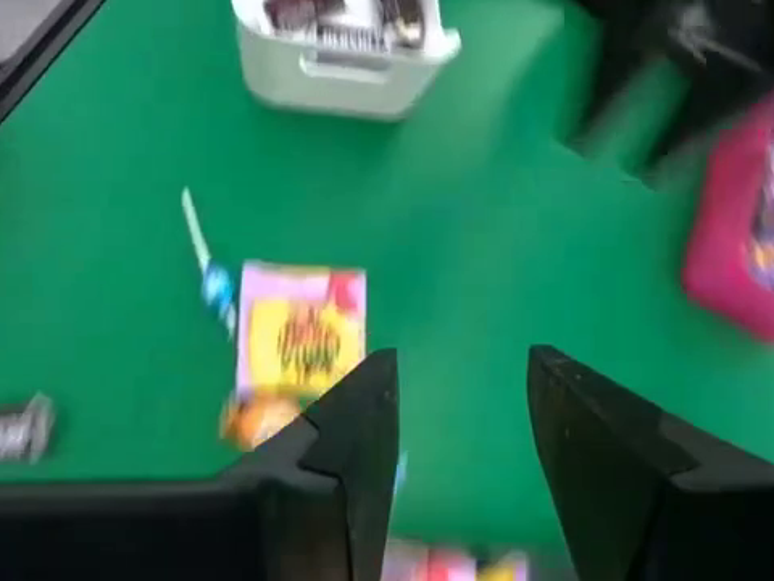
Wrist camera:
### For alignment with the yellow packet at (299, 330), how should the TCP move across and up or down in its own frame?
Shift 77 mm to the left and 82 mm down.

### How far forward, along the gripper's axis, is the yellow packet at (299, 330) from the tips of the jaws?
Roughly 199 mm ahead of the tips.

